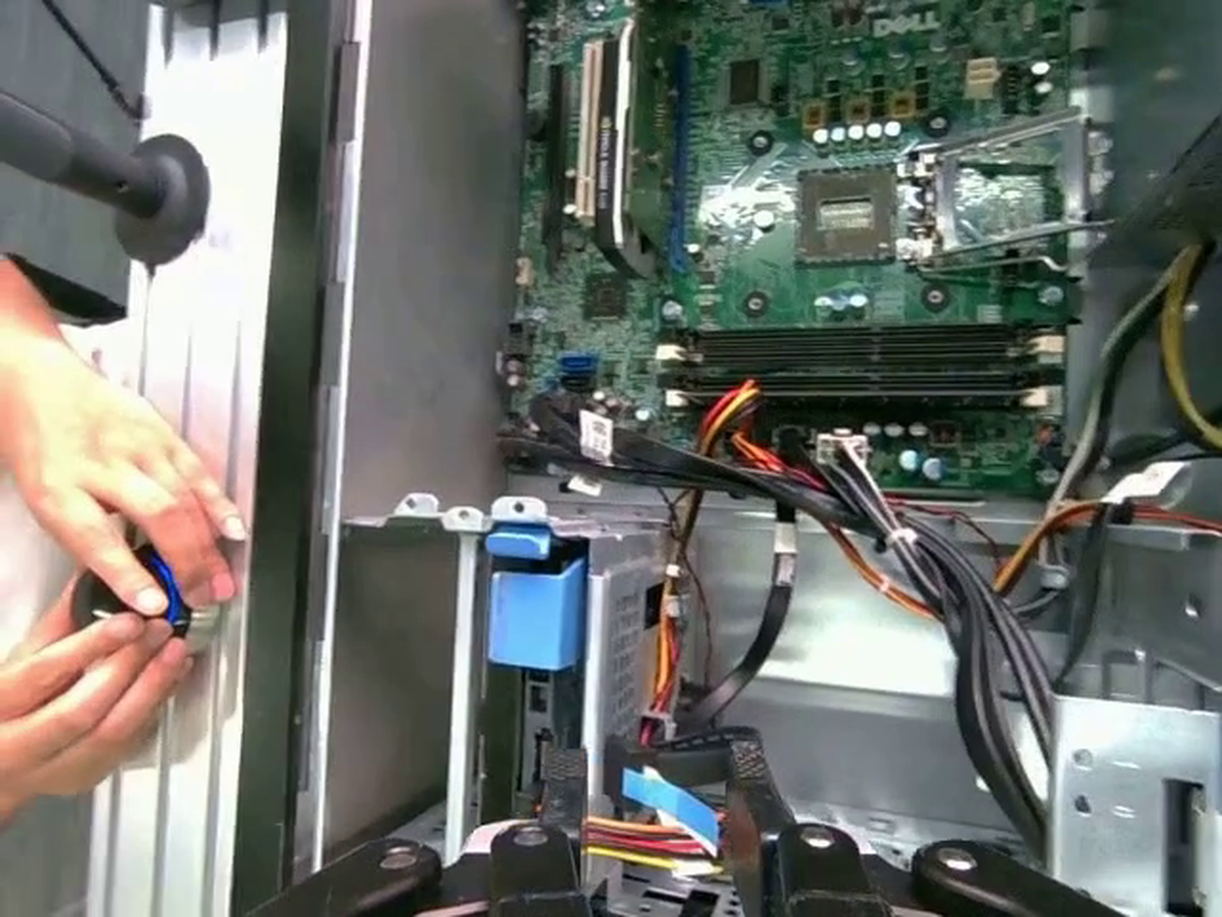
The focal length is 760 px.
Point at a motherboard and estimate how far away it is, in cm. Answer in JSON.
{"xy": [812, 199], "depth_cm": 33.1}
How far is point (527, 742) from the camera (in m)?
0.217
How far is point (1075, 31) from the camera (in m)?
0.302
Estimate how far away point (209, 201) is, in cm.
47.2
